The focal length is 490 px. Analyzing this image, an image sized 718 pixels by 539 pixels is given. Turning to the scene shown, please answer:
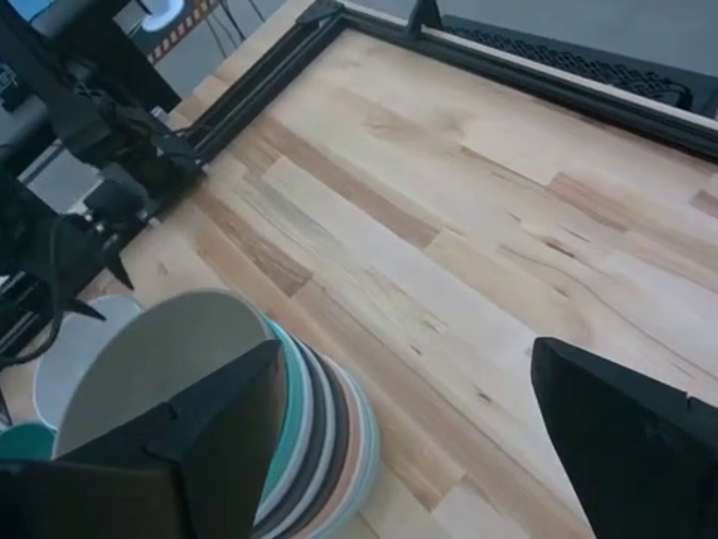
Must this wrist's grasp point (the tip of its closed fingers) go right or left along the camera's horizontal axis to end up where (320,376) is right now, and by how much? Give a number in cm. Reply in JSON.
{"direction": "left", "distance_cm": 3.6}

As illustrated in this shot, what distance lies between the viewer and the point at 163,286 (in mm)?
641

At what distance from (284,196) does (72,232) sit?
0.879 feet

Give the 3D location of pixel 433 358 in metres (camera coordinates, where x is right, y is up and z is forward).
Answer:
(0.070, -0.084, 0.456)

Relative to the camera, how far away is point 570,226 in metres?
0.47

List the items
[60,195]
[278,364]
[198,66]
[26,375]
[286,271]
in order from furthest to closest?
[198,66] → [60,195] → [26,375] → [286,271] → [278,364]

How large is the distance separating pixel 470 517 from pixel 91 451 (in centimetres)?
38.6

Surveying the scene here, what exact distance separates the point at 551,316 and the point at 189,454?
16.53 inches

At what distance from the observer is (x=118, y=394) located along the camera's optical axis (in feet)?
0.99

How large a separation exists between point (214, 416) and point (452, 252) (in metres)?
0.45

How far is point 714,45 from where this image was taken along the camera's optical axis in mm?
1520

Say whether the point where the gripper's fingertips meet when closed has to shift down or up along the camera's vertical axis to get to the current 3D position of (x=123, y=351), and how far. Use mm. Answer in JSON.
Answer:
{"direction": "down", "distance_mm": 32}

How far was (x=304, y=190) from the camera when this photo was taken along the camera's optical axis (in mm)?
625

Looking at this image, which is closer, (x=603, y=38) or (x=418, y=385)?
(x=418, y=385)

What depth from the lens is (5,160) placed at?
0.87 meters

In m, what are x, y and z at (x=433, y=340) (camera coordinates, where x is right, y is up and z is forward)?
(0.071, -0.068, 0.465)

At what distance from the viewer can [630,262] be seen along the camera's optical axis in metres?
0.43

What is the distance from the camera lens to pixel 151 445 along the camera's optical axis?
6.1cm

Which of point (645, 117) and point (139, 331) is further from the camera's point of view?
point (645, 117)

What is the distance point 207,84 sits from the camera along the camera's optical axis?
83.1cm

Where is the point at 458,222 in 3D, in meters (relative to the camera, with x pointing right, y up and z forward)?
(0.106, 0.050, 0.516)

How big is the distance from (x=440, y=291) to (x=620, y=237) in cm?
17.2

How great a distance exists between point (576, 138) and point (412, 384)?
0.31m

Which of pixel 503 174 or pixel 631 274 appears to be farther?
pixel 503 174

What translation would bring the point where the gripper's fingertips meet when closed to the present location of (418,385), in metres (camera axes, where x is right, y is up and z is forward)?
(0.043, -0.088, 0.340)

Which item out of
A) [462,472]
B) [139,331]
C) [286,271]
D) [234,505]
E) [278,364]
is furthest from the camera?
[286,271]

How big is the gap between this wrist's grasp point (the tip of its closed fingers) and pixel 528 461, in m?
0.33
